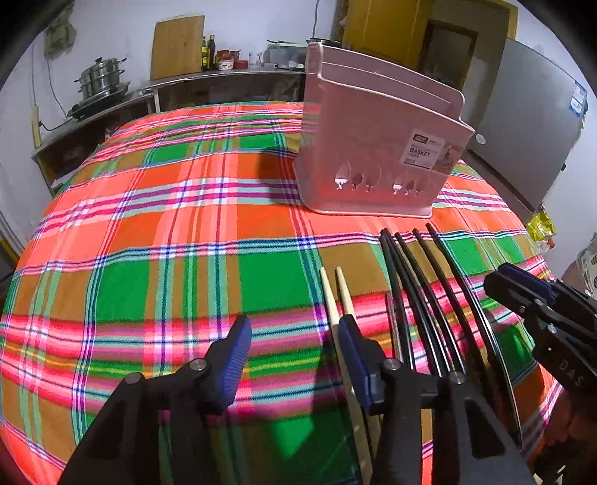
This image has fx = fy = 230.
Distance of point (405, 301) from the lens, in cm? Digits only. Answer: 14.9
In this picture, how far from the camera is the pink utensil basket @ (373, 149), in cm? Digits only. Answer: 15.3
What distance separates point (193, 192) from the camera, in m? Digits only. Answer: 0.187
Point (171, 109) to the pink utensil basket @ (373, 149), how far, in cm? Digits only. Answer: 146.7
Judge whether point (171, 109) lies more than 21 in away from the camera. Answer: Yes.
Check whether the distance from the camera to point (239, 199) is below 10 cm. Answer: No.
